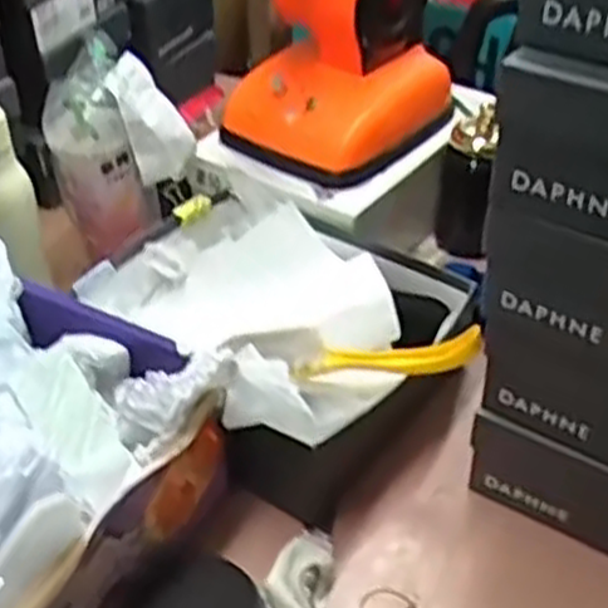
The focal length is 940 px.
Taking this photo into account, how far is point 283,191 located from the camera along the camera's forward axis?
932 millimetres

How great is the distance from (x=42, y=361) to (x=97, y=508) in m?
0.132

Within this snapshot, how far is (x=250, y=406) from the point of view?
69.6 centimetres

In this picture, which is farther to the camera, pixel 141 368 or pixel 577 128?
pixel 141 368

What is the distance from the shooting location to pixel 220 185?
0.975 m

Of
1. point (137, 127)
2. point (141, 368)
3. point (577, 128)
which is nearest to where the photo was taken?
point (577, 128)

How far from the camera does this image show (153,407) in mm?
684

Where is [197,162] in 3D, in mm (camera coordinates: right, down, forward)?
(-110, -145, 988)

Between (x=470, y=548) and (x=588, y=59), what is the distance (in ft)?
1.306

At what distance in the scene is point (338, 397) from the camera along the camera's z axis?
79.3 centimetres

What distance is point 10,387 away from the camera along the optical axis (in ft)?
2.247

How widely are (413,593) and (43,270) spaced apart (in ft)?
1.534

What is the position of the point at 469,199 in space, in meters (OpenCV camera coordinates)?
(0.168, -0.105, 0.984)

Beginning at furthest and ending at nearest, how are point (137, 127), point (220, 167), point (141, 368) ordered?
1. point (220, 167)
2. point (137, 127)
3. point (141, 368)

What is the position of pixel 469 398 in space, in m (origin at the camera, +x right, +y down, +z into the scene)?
(0.132, 0.077, 0.760)

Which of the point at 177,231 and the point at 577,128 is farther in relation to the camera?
the point at 177,231

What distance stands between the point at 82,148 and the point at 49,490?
39.6cm

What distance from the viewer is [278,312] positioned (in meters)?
0.960

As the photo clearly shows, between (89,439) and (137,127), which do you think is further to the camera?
(137,127)

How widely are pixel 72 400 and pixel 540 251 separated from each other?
1.113 feet

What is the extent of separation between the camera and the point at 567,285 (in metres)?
0.609

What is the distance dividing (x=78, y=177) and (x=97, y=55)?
11.3 cm

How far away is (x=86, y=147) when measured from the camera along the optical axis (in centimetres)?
88.5
